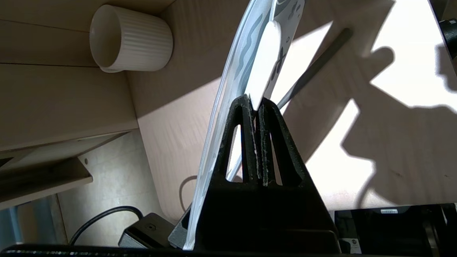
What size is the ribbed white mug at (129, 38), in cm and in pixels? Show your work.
Physical size: about 13.8 cm
Edges: (89, 38), (172, 38)
Apparent size = 172 - 89 = 83 px
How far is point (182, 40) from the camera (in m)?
0.43
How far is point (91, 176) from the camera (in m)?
2.12
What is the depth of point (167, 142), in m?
0.49
